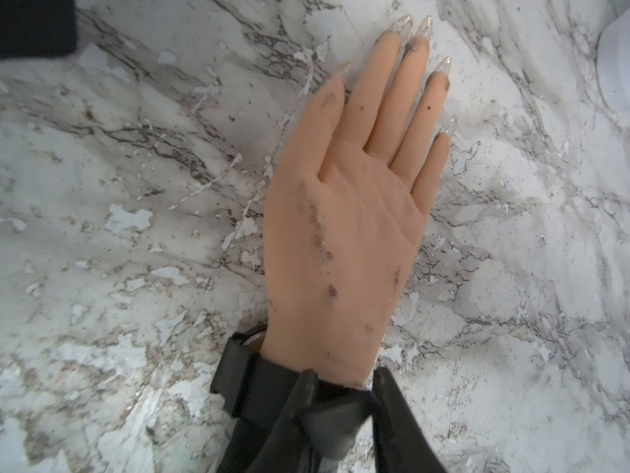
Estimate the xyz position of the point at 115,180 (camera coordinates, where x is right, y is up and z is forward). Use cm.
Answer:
(-8.3, 2.2, 11.9)

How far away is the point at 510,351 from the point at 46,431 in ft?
0.973

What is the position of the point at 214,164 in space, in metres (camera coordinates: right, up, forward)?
(-0.048, 0.032, 0.132)

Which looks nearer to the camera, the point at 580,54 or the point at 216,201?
the point at 216,201

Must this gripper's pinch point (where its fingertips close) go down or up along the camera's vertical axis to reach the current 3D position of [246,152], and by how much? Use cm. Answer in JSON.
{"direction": "up", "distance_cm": 9.0}

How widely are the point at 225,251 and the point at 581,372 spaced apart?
1.259 feet

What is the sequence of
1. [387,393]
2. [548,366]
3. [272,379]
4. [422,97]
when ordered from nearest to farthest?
1. [387,393]
2. [272,379]
3. [422,97]
4. [548,366]

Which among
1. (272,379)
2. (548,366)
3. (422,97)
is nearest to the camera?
(272,379)

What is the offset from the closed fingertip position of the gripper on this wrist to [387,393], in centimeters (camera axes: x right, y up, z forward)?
(1.3, 0.5, -1.6)

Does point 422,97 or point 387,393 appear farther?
point 422,97

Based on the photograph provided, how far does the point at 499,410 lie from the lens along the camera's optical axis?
215 mm

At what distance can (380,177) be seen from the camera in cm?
13.4

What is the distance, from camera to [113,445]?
122 millimetres

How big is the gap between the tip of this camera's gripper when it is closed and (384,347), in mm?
86

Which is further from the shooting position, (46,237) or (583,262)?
(583,262)

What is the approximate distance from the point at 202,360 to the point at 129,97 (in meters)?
0.114

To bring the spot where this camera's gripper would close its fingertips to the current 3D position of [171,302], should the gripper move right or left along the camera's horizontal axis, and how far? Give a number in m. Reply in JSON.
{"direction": "left", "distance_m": 0.074}

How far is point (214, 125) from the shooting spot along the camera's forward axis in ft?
0.431

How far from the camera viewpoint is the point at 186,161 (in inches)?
5.03

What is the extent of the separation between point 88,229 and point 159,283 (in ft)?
0.109

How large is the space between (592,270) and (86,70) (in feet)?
1.437

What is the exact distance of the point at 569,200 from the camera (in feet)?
0.805

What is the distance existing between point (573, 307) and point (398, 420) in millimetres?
311

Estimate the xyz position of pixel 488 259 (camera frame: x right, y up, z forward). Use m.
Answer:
(0.142, -0.017, 0.204)

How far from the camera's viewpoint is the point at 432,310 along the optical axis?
0.184 meters

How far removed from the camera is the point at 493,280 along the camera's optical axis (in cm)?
20.7

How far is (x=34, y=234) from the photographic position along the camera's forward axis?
11.1cm
